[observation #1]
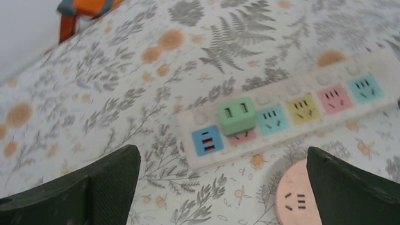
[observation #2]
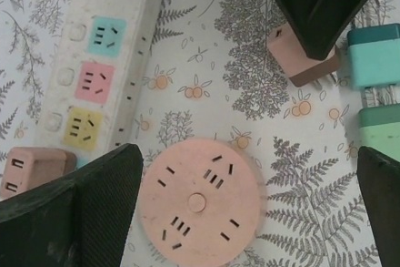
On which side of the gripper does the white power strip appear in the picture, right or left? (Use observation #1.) right
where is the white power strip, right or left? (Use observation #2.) left
